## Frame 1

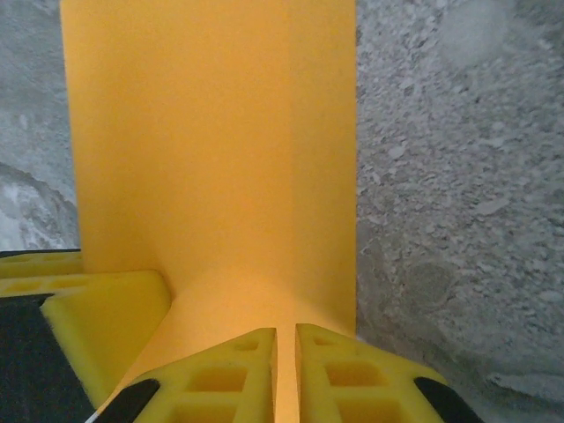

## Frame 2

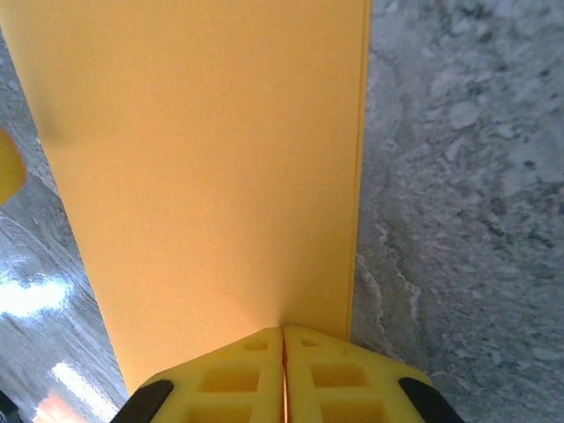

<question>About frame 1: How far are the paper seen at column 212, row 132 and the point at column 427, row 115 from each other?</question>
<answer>Just about 2.4 inches.</answer>
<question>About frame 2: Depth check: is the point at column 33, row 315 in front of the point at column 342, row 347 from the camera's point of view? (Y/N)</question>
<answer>N</answer>
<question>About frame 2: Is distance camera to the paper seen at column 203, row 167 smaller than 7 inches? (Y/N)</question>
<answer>Y</answer>
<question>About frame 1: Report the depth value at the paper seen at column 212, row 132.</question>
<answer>It's roughly 4.2 inches from the lens.</answer>
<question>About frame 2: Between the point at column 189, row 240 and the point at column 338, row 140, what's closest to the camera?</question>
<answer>The point at column 338, row 140, by the look of it.</answer>
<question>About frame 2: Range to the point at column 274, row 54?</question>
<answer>About 2.4 inches.</answer>
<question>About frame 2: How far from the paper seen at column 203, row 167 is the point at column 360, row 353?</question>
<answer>Around 2.1 inches, point to point.</answer>
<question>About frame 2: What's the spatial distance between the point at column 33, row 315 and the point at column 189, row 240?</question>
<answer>Roughly 6.2 inches in a straight line.</answer>
